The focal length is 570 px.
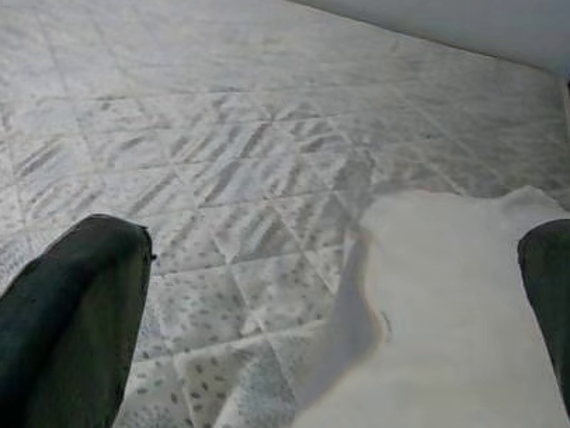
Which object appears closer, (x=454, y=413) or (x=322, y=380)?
(x=454, y=413)

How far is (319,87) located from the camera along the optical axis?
101.2 centimetres

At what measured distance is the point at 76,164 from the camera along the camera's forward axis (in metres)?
0.737

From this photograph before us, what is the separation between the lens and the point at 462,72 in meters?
1.151

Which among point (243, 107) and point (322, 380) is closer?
point (322, 380)

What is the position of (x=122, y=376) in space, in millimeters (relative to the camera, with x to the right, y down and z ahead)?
(-26, 26, 92)

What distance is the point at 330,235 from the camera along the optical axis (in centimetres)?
70.7

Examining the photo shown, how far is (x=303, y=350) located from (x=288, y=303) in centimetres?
6.0

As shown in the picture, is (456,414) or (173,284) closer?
(456,414)

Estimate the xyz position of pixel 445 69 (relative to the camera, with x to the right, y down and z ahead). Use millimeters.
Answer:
(327, -295, 1153)

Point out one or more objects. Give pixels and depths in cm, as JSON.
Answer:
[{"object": "pillow", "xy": [479, 390], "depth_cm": 35.1}]

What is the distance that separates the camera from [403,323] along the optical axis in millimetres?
420

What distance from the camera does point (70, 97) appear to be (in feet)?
2.838

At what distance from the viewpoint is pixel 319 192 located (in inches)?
30.19

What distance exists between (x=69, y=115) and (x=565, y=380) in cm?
83.1

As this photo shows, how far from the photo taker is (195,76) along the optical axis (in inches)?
38.47

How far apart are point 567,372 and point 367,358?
0.322 meters

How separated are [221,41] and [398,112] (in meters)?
0.377
